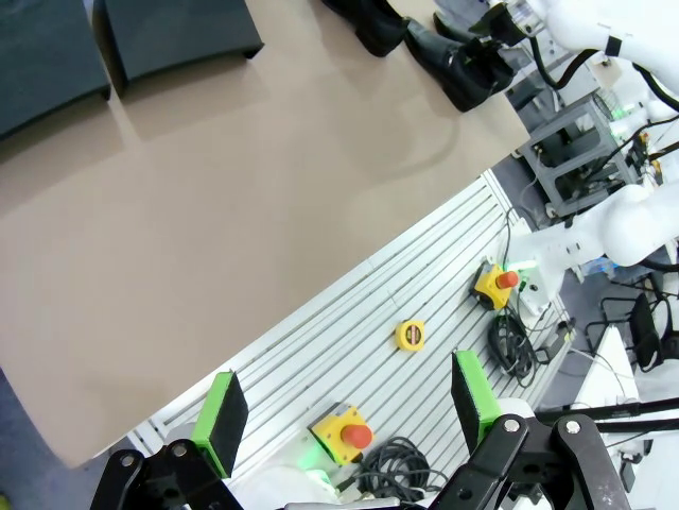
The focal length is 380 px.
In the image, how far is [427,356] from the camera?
76.6cm

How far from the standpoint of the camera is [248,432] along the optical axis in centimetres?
56.2

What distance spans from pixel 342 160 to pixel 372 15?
1.043 feet

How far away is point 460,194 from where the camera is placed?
929 millimetres

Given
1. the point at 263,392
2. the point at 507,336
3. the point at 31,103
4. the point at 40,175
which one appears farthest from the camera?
the point at 507,336

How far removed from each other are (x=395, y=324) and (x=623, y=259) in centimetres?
51.6

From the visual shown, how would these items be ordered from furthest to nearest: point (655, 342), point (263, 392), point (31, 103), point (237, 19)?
point (655, 342), point (263, 392), point (237, 19), point (31, 103)

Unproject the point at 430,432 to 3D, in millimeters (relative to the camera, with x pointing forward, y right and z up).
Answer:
(726, 183, -353)

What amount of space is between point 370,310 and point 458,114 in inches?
18.78

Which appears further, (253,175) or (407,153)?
(407,153)

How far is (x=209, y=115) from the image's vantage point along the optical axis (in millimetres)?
507

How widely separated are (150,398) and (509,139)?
939mm

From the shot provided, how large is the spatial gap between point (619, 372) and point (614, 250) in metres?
0.617

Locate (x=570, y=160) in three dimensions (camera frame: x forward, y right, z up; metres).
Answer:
(2.262, 1.572, 0.690)

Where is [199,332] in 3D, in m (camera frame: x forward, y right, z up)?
(0.436, -0.170, -0.085)

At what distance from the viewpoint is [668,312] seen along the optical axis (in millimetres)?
2340

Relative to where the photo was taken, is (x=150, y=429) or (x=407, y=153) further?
(x=407, y=153)

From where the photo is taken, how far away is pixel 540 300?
912 mm

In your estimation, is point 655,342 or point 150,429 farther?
point 655,342

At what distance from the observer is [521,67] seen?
2.252 meters

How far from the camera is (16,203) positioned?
0.348m

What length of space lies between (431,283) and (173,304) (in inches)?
21.64

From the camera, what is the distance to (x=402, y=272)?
30.78 inches
